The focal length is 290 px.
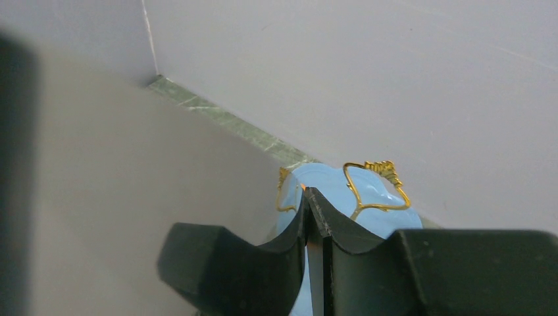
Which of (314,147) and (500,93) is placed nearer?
(500,93)

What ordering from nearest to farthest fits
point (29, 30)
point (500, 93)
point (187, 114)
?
point (500, 93) → point (29, 30) → point (187, 114)

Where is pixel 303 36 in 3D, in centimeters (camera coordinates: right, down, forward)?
(2.9, -18.3, 43.4)

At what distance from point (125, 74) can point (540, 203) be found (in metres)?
0.80

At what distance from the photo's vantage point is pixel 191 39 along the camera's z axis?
1.904 feet

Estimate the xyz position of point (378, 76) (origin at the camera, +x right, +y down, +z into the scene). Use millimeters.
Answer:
(134, -115, 406)

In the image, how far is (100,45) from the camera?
56.8 centimetres

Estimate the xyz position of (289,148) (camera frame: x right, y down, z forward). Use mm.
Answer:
(10, -17, 586)

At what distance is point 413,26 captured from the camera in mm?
341

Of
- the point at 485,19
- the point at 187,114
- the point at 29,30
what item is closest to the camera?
the point at 485,19

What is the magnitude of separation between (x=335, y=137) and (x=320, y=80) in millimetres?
109

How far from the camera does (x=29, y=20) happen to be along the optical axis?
0.46m

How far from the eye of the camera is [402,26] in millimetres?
347

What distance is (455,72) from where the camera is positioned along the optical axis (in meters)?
0.35

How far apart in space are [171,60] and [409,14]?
0.52m

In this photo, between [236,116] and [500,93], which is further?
[236,116]

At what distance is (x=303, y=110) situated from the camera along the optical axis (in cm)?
52.3

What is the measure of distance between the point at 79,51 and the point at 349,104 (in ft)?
1.70

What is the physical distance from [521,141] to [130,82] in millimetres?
742

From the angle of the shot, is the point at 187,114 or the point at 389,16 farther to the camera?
the point at 187,114

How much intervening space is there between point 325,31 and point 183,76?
391 millimetres

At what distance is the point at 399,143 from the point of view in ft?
1.49

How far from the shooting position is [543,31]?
27.9cm
